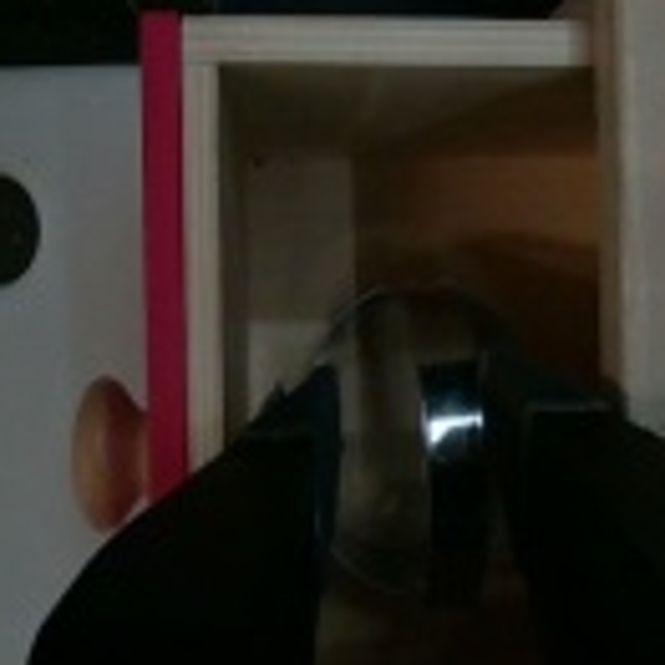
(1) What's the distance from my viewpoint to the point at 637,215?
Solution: It's 0.112 m away.
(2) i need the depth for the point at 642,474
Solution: Roughly 0.094 m from the viewpoint.
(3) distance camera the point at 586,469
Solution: Maybe 0.098 m.
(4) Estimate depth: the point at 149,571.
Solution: Maybe 0.083 m.
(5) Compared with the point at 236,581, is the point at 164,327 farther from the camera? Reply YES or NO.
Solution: YES
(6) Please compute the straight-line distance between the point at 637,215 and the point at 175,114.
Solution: Just about 0.068 m.
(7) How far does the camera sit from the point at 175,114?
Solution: The depth is 0.116 m.
